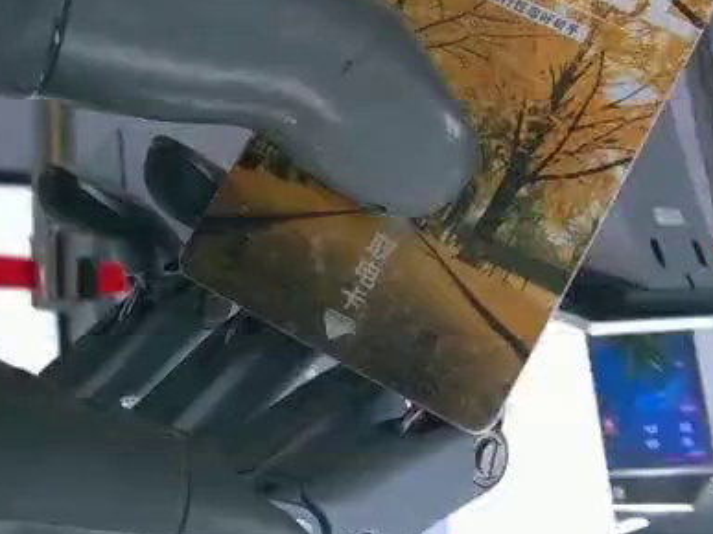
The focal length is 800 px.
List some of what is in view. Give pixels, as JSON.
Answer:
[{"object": "autumn-printed motel card", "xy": [557, 139]}]

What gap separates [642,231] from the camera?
47.99 inches

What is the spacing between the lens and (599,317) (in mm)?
1098

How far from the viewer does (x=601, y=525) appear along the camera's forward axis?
3.574 m

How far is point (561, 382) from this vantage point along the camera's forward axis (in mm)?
3692

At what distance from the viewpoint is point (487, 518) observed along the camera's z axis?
328.2 centimetres
